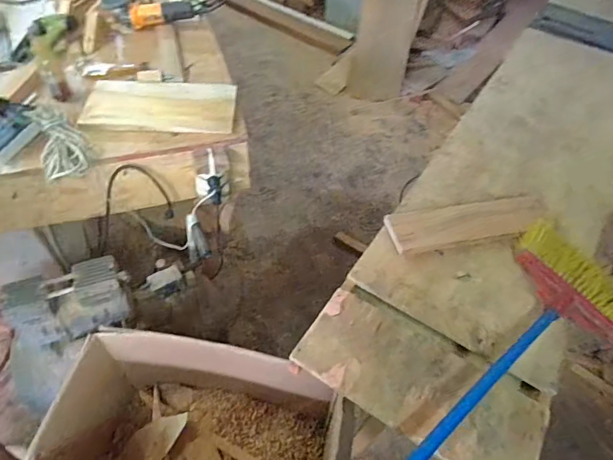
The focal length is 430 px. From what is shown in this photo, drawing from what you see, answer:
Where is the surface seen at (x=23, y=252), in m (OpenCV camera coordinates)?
(-0.877, 0.071, 1.309)

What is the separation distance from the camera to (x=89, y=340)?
1002 mm

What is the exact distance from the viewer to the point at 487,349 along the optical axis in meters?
0.775

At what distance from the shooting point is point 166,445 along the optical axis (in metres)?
1.108

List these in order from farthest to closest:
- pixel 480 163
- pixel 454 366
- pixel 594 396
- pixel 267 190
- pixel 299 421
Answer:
pixel 267 190 > pixel 594 396 > pixel 299 421 > pixel 480 163 > pixel 454 366

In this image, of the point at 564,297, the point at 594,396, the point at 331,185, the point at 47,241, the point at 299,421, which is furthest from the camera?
the point at 331,185

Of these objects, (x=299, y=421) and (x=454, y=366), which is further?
(x=299, y=421)

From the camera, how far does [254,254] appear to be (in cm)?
182.9

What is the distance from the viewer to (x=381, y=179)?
2334mm

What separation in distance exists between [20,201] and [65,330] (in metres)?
0.369

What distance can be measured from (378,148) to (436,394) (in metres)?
1.810

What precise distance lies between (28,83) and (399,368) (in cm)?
122.8

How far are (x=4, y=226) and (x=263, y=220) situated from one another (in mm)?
1106

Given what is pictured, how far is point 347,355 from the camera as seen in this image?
0.735 m

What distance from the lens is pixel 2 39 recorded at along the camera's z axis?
54.64 inches

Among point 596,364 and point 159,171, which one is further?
point 596,364

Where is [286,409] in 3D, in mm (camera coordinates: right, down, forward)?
(-57, 505, 1212)

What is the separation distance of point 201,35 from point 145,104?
1.361ft

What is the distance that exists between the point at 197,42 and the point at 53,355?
1074 millimetres

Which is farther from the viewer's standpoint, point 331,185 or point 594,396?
point 331,185

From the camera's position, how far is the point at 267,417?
1206 mm

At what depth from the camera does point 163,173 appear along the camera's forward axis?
1214mm

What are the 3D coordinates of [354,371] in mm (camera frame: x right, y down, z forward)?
(80, 235, 717)
